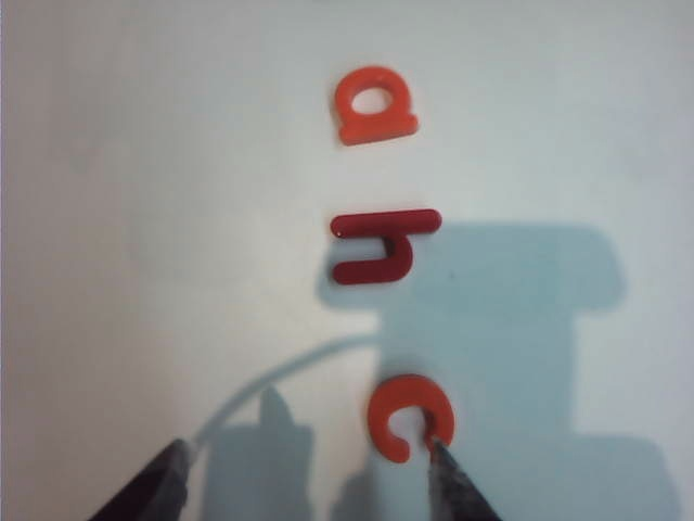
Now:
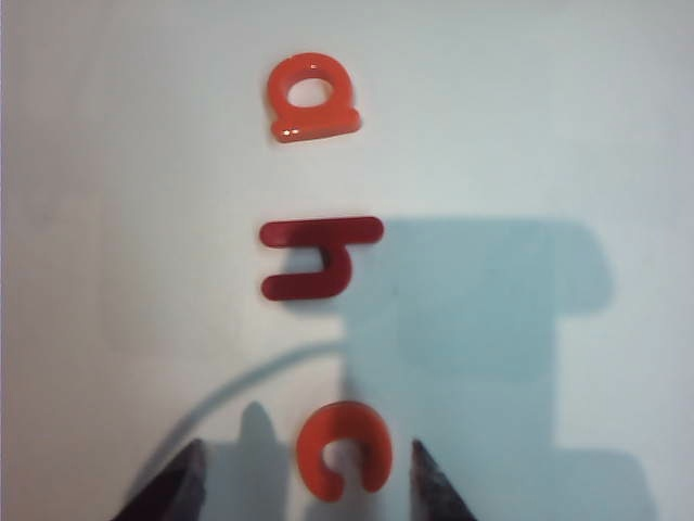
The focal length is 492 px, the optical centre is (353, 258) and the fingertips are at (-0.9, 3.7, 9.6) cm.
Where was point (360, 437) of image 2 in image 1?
[425, 406]
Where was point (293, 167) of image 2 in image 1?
[357, 166]
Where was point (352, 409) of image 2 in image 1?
[416, 381]
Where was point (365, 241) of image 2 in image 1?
[425, 231]
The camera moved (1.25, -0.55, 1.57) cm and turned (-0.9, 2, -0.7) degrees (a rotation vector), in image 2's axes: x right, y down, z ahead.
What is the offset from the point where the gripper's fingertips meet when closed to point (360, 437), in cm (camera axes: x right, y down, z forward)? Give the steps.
Match in image 1: (425, 406)
Lens distortion: small
Without the rotation = (425, 406) rotated by (0.9, -2, 0.7) degrees = (406, 398)
Parallax in x = 406 - 360 = 46 px
Pixels from centre = 406 - 353 = 53 px
Depth = (focal length * move right - pixels from centre * move ahead) / parallax = (492 * 1.25 - 53 * 1.57) / 46 = (615 - 83.21) / 46 = 531.79 / 46 = 11.6 cm
Right of the camera = (x - centre x) * depth / focal length = (360 - 353) * 11.6 / 492 = 0.2 cm
Down from the camera = (y - centre y) * depth / focal length = (437 - 258) * 11.6 / 492 = 4.2 cm
Offset = (right, down, depth) - fingertips = (0.2, 4.2, 11.6) - (-0.9, 3.7, 9.6) = (1.1, 0.5, 2.0) cm
Is that point where the fingertips would close? maybe
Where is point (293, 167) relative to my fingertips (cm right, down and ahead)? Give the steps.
Match in image 1: (357, 166)
Lens distortion: small
Without the rotation = (357, 166) rotated by (0.9, -2, 0.7) degrees = (341, 158)
Parallax in x = 341 - 293 = 48 px
Pixels from centre = 341 - 353 = -12 px
Depth = (focal length * move right - pixels from centre * move ahead) / parallax = (492 * 1.25 - (-12) * 1.57) / 48 = (615 - (-18.84)) / 48 = 633.84 / 48 = 13.2 cm
Right of the camera = (x - centre x) * depth / focal length = (293 - 353) * 13.2 / 492 = -1.6 cm
Down from the camera = (y - centre y) * depth / focal length = (167 - 258) * 13.2 / 492 = -2.4 cm
Offset = (right, down, depth) - fingertips = (-1.6, -2.4, 13.2) - (-0.9, 3.7, 9.6) = (-0.7, -6.1, 3.6) cm
Is that point where the fingertips would close? no
